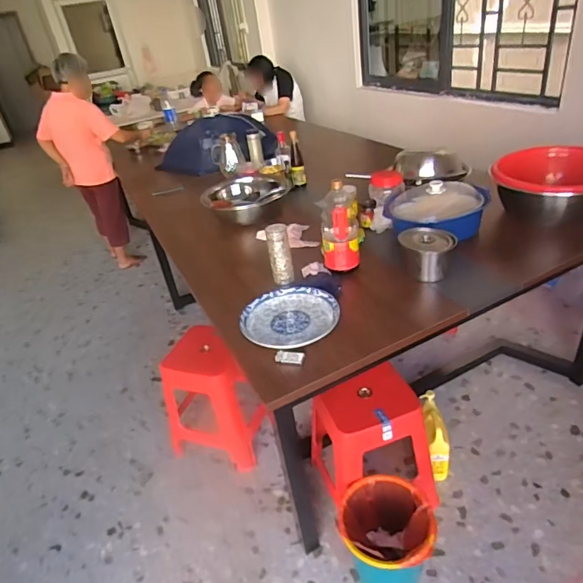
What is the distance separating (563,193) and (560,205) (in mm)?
38

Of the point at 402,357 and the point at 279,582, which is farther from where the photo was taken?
the point at 402,357

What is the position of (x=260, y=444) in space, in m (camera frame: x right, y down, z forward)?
(-0.118, 0.580, 1.700)

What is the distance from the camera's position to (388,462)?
169.1 centimetres

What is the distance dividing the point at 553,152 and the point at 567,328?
0.976 m

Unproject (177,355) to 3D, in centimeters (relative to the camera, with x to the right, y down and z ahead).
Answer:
(-41.9, 23.6, 165.2)

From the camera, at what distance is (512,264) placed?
166.8cm

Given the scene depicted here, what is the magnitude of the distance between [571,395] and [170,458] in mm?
1657

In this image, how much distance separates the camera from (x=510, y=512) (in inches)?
57.68

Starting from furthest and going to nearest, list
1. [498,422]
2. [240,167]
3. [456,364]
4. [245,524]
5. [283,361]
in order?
[240,167], [456,364], [498,422], [245,524], [283,361]

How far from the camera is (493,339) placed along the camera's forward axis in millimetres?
2076

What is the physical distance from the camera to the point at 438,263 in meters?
1.298

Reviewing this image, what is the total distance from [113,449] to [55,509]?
29.6 centimetres

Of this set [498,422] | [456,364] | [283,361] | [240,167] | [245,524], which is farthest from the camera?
[240,167]

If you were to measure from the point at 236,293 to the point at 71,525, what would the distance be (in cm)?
109.5

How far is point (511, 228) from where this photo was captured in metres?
1.595

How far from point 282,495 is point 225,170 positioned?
61.06 inches

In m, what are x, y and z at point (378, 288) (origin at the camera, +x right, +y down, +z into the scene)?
(0.265, -0.009, 1.373)

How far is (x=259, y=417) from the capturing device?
1.709 meters

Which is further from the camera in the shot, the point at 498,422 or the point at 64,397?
the point at 64,397

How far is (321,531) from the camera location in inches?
59.61

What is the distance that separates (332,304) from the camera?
1.236 m
